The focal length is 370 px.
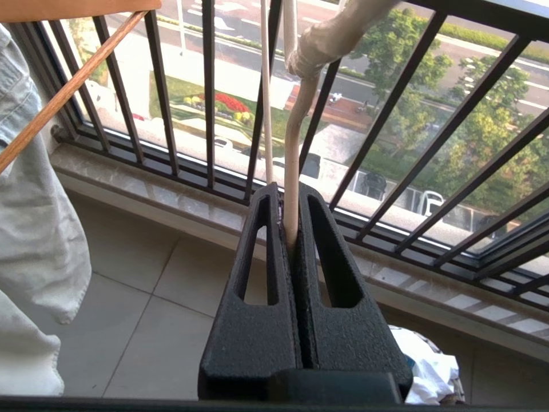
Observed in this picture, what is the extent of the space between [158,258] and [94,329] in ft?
1.10

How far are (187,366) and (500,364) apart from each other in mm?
1192

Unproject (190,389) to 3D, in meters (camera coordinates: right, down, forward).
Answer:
(-0.286, 0.623, 1.232)

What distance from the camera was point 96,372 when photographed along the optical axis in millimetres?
1216

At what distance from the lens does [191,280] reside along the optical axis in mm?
1382

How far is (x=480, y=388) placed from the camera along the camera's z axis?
55.55 inches

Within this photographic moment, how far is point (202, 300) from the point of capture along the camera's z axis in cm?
136.2

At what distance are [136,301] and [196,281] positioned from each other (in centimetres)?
22.8

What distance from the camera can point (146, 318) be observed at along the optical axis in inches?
51.61

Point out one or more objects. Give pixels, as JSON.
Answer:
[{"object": "hanger", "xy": [293, 170]}]

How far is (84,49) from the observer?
40.18 inches

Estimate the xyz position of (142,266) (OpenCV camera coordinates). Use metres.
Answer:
(-0.505, 0.230, 1.381)

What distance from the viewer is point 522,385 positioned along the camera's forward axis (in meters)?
1.45

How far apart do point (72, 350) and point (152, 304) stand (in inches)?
11.98

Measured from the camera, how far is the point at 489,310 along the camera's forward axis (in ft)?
4.33
